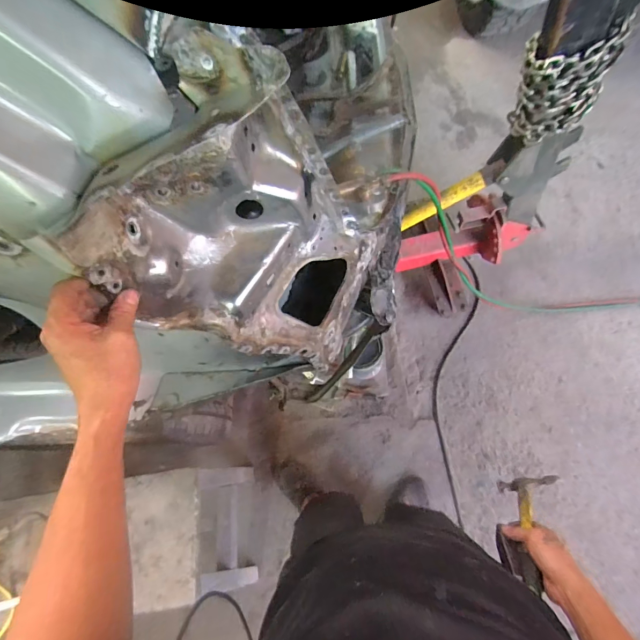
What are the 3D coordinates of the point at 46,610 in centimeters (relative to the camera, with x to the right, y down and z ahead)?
(-20.3, 21.6, 26.4)

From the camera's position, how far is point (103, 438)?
319 mm

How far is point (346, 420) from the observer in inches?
53.47

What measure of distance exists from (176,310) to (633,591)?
1.560 metres

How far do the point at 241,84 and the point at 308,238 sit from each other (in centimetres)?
24.9

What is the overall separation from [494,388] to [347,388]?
21.63 inches

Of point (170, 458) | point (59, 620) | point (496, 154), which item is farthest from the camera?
point (170, 458)

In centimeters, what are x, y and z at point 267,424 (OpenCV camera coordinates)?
(-20.9, 41.8, 141.5)

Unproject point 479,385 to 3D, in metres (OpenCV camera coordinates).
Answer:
(0.603, 0.248, 1.322)

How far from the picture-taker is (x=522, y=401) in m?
1.277

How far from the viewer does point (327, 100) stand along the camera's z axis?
0.900 metres

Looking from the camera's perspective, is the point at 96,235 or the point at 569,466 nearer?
the point at 96,235

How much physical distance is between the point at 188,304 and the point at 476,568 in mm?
411

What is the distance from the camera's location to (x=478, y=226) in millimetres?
1298

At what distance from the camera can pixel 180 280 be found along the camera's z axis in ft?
1.408

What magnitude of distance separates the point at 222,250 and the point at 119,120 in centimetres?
17.8

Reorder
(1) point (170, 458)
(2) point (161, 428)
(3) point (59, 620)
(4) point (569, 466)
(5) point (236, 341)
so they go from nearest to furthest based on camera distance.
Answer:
(3) point (59, 620), (5) point (236, 341), (2) point (161, 428), (4) point (569, 466), (1) point (170, 458)

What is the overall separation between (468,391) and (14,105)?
54.65 inches

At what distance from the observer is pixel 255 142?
40.5cm

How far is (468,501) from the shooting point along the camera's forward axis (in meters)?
1.198

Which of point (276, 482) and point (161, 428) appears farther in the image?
point (276, 482)

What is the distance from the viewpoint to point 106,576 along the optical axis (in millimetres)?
292

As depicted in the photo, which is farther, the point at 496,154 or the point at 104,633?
the point at 496,154
